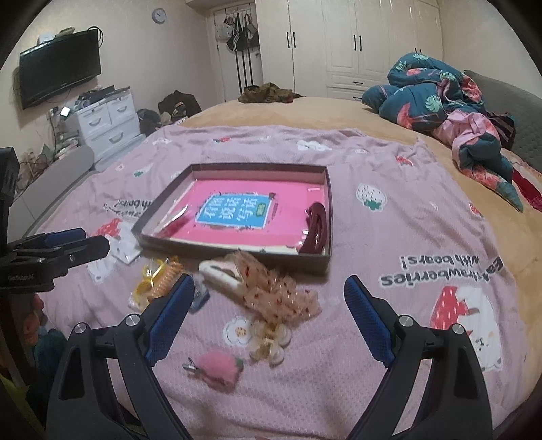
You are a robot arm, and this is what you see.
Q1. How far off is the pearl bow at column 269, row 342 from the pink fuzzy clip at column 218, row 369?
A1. 5 cm.

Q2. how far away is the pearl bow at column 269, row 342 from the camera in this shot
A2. 17 cm.

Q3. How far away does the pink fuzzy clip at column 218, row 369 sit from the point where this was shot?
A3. 14 cm.

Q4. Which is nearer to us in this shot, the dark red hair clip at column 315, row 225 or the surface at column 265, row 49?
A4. The dark red hair clip at column 315, row 225.

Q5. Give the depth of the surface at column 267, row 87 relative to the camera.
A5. 126 cm.

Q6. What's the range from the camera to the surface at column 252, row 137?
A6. 62 cm.

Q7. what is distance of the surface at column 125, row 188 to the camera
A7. 45 cm.

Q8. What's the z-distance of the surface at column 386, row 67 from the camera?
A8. 166 cm.

